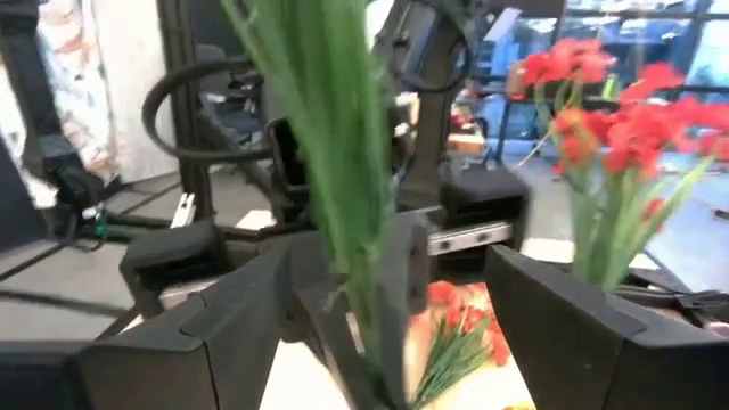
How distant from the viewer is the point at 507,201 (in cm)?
18.0

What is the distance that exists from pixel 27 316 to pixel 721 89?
5682mm

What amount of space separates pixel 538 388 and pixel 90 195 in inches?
29.86

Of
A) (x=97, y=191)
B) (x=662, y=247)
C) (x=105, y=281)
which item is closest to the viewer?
(x=97, y=191)

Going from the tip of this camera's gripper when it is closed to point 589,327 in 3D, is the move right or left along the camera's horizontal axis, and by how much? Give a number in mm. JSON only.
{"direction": "right", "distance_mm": 30}

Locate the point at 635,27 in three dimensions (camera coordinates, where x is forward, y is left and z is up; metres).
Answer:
(3.511, -2.626, 1.668)

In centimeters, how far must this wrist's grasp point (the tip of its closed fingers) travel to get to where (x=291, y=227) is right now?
7.7

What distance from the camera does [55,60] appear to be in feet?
7.056

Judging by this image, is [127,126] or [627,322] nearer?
[627,322]

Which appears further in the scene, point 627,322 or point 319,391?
point 319,391

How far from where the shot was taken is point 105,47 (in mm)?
2493

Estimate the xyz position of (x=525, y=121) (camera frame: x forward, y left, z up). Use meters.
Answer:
(3.942, -1.750, 0.857)

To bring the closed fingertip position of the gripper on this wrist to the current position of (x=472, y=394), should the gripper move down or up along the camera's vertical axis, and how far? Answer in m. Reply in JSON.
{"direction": "down", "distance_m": 0.183}

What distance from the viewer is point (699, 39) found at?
11.492 ft

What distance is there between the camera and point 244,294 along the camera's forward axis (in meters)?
0.074

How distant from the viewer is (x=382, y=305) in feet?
0.423

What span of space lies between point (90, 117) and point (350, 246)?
2.963 m

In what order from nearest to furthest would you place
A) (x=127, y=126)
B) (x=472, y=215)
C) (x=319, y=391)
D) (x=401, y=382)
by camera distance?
(x=401, y=382) < (x=472, y=215) < (x=319, y=391) < (x=127, y=126)

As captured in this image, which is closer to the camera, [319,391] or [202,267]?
[202,267]

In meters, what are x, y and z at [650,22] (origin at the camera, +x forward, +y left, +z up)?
(3.487, -2.760, 1.711)

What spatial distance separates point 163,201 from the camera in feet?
8.998

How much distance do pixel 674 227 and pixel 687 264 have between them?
2.010 ft

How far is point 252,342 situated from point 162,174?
3.434 metres

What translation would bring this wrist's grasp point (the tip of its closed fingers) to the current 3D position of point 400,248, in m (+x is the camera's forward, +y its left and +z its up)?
(0.039, -0.005, -0.001)

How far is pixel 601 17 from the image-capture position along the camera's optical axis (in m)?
3.503

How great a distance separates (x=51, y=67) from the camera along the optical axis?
2125mm

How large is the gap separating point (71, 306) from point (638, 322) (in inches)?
85.07
